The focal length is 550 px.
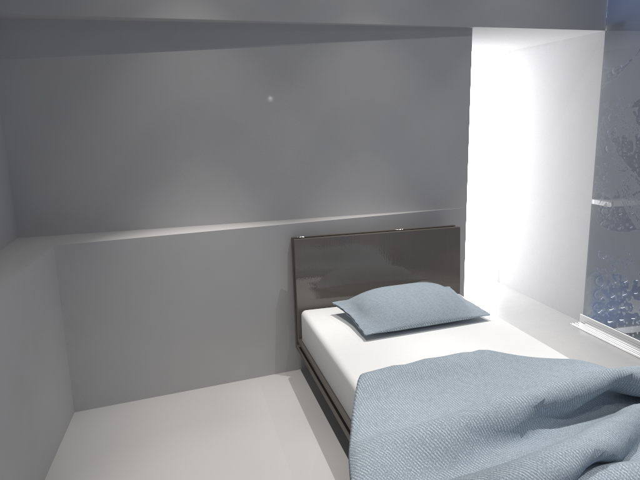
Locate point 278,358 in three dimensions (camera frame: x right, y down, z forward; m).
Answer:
(-0.25, 0.70, 3.29)

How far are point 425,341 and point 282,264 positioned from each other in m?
0.96

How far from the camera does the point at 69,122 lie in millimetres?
2891

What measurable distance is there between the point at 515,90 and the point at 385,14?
6.19 feet

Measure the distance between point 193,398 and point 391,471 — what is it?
5.57 feet

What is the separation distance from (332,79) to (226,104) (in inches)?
24.9

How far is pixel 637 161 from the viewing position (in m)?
3.40

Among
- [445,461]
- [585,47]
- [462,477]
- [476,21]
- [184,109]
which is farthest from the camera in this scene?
[585,47]

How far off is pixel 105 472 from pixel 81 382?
2.11 feet

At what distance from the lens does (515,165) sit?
464 centimetres

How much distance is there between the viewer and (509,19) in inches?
133

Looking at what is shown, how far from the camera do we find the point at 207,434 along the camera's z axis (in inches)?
105

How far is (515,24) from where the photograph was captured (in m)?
3.40

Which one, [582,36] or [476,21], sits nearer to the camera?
[476,21]

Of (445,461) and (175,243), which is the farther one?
(175,243)

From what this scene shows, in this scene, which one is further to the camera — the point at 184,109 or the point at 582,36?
the point at 582,36

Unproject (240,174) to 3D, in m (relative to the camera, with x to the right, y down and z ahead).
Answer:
(-0.45, -0.37, 3.17)

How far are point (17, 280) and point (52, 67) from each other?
4.02 feet

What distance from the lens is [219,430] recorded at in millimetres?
2708

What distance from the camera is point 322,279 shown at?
318cm

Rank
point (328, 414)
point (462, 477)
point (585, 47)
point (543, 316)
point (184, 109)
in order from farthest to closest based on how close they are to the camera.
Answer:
point (543, 316) > point (585, 47) > point (184, 109) > point (328, 414) > point (462, 477)

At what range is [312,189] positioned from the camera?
330 centimetres

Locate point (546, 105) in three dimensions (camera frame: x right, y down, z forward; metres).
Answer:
(1.72, -1.02, 4.21)
